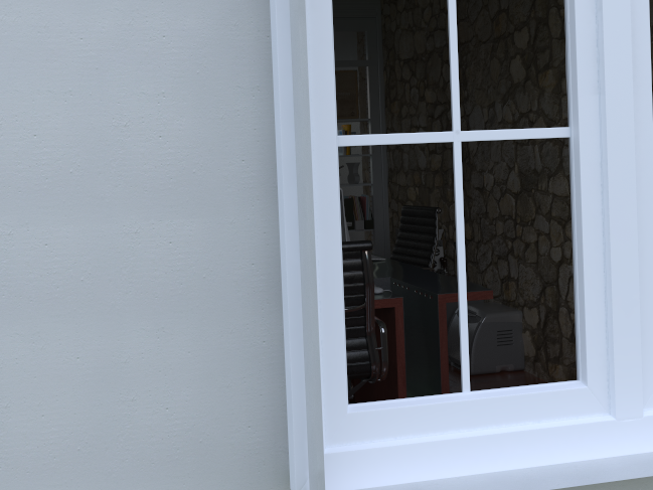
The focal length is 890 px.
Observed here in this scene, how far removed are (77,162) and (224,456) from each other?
2.30ft

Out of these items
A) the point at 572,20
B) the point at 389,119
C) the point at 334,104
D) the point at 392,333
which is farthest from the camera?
the point at 389,119

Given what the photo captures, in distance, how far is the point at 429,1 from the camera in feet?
21.7

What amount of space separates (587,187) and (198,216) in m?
0.85

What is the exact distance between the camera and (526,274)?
5.48 meters

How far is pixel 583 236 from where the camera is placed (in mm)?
1992

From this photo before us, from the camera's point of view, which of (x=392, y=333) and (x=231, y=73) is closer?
(x=231, y=73)

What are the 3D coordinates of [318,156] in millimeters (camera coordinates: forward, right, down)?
(1816, -17, -181)

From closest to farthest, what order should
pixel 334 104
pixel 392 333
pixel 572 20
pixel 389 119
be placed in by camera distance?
pixel 334 104 < pixel 572 20 < pixel 392 333 < pixel 389 119

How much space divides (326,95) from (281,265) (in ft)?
1.19

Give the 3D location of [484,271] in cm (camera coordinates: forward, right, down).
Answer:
(605, 105, 17)

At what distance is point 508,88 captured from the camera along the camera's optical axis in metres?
5.53

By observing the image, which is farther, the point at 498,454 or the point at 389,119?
the point at 389,119

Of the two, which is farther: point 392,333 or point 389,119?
point 389,119

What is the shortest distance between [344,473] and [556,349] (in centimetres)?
357

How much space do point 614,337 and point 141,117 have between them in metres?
1.14

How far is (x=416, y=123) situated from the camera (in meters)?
7.05

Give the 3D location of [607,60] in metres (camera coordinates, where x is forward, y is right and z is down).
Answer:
(1.96, 0.61, -0.40)

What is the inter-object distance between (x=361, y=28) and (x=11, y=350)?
623 cm

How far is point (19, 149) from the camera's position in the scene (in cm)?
177

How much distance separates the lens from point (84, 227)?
5.97 ft

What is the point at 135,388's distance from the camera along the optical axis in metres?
1.88

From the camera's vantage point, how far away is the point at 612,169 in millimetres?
1981
